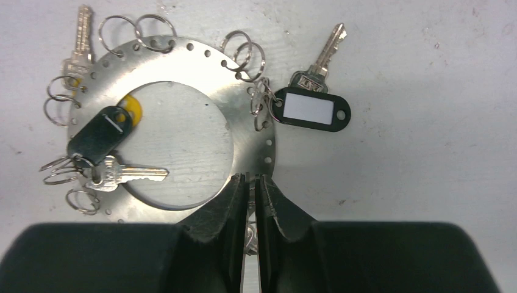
Prompt: Put a dot at the midpoint of the silver key near column 307, row 79 and the black-tagged key near column 103, row 133: is the black-tagged key near column 103, row 133 to the dot's right or left?
A) right B) left
Response: B

Prompt: If the black-tagged key near column 103, row 133 tows the silver key near column 307, row 79 behind it, which way is the pair heading in the image, left or right?
A) left B) right
Response: A

